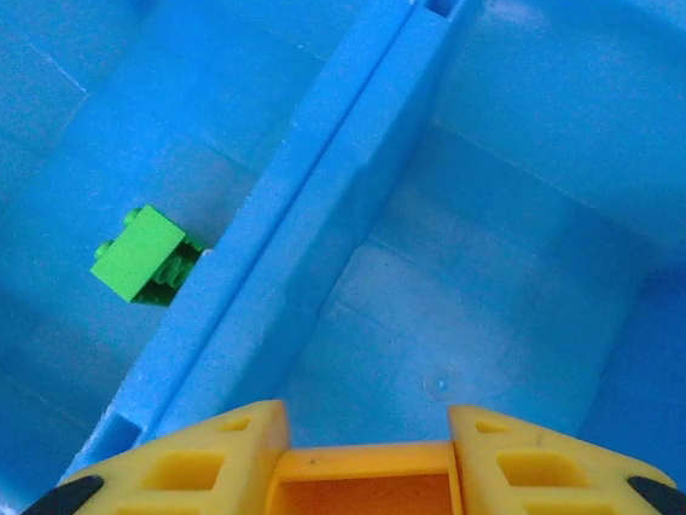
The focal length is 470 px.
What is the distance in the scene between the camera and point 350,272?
220mm

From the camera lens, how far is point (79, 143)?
230mm

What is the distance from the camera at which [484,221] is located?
0.732 feet

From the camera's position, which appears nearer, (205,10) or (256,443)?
(256,443)

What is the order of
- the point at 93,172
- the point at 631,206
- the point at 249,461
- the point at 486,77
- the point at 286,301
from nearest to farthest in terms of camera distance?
1. the point at 249,461
2. the point at 286,301
3. the point at 486,77
4. the point at 631,206
5. the point at 93,172

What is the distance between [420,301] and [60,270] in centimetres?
16.7

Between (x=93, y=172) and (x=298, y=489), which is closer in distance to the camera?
(x=298, y=489)

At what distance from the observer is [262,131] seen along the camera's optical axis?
9.05 inches

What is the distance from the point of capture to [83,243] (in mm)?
223

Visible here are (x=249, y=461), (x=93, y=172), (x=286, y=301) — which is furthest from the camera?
(x=93, y=172)

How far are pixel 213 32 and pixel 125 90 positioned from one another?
5.2cm

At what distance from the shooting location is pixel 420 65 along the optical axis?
12.0 centimetres

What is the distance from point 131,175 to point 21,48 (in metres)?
0.06

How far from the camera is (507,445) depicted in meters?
0.07

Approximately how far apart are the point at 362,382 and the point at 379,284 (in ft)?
0.15

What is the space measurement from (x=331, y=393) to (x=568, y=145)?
14.9 cm

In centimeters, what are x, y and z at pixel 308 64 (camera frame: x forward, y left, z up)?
(23.4, 1.7, 9.6)

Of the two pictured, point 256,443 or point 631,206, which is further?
point 631,206

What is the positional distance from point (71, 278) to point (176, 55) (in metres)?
0.12

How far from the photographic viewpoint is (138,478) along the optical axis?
0.221 feet

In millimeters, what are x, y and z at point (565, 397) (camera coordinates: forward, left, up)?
(211, -102, -64)

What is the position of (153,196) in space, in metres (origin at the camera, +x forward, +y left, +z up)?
(0.226, 0.090, 0.029)

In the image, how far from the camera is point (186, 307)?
0.11 m
